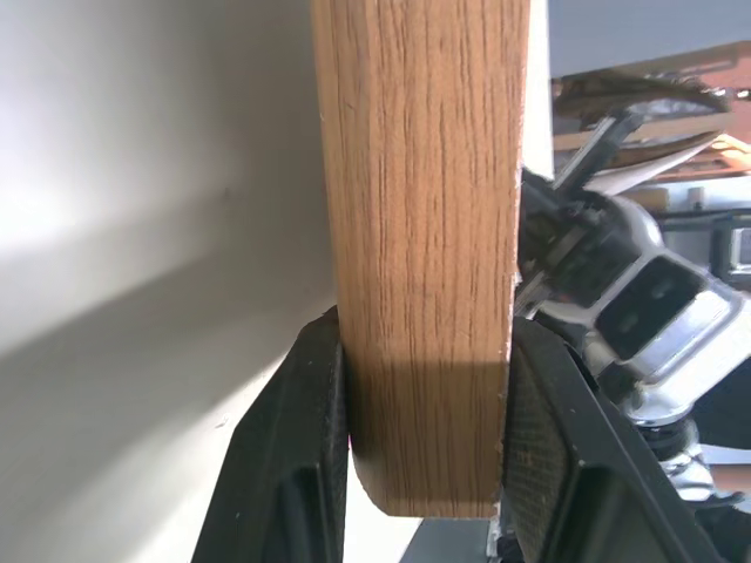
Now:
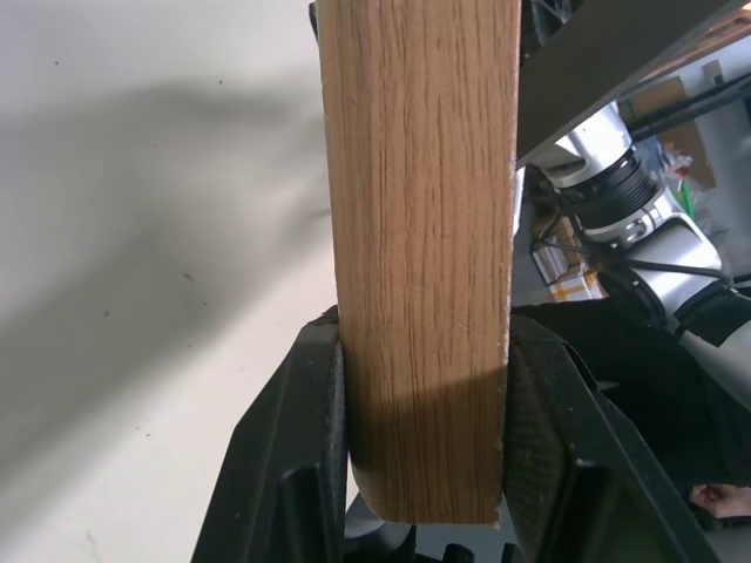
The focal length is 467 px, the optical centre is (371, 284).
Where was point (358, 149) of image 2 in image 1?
moved
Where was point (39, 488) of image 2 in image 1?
[32, 503]
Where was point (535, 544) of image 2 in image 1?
on the gripper
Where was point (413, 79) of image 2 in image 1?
moved
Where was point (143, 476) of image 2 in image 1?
[195, 502]
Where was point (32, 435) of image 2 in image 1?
[51, 391]
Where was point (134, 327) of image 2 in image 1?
[244, 246]
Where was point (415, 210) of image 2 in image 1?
moved
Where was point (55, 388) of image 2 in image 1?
[114, 310]
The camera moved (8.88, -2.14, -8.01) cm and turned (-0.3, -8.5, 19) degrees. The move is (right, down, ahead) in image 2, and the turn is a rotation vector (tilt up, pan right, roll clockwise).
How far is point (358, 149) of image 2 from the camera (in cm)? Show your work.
In image 1: it moved, so can't triangulate
Estimated depth ≈ 7.6 cm
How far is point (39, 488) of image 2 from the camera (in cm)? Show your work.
In image 1: (32, 503)
Lens distortion: small
With the camera's turn undone = (32, 503) rotated by (0.3, 8.5, -19) degrees = (207, 563)
Disparity in x = 207 - 39 = 168 px
Pixels from centre = 207 - 371 = -164 px
Depth = (focal length × move right - pixels from centre × move ahead) / disparity = (467 × 8.88 - (-164) × (-8.01)) / 168 = (4146.96 - 1313.64) / 168 = 2833.32 / 168 = 16.9 cm
